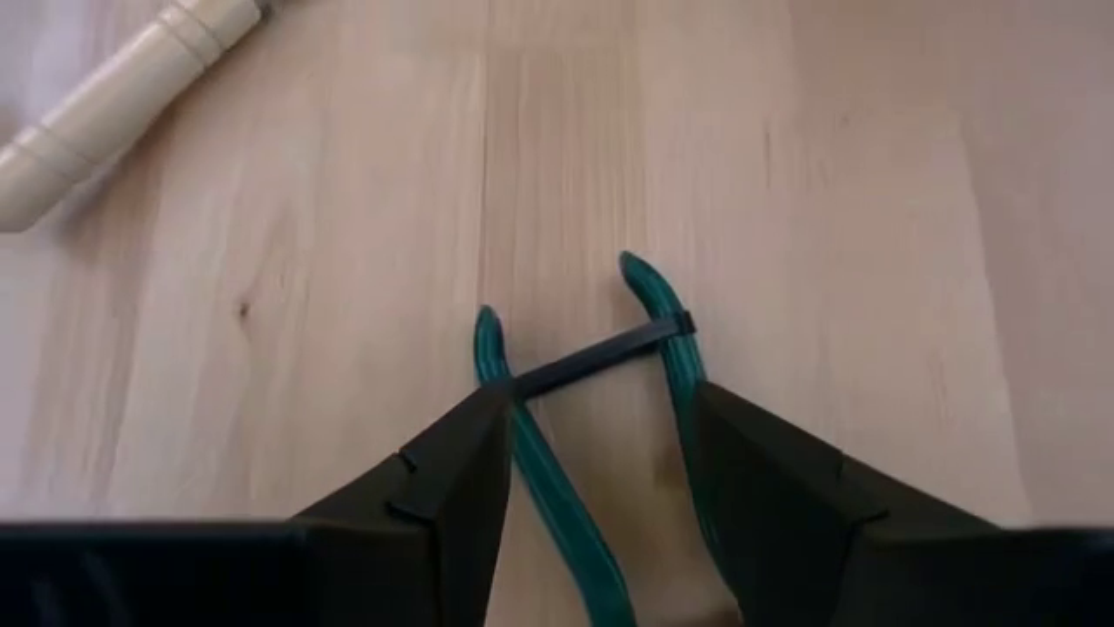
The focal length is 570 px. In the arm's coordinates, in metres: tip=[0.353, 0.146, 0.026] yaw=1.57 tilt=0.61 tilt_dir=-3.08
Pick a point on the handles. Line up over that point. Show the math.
Handles: pixel (542, 471)
Spot straight below the gripper: (602, 418)
Offset right in the image ≈ -0.015 m
Offset up in the image ≈ -0.013 m
Image right, in the arm's axes = (cos(yaw), sin(yaw)) = (cos(1.57), sin(1.57)) = (0.001, 1.000)
Image up, in the arm's axes = (-sin(yaw), cos(yaw)) = (-1.000, 0.001)
Move = offset right × image right + offset up × image up = -0.015 × (0.001, 1.000) + (-0.013) × (-1.000, 0.001) = (0.013, -0.015) m
New position = tip + move = (0.353, 0.146) + (0.013, -0.015) = (0.366, 0.131) m
Distance to move = √(0.013² + (-0.015)²) = 0.01985 m
Lined up already (within 0.02 m)? 0.01985 < 0.02, so yes
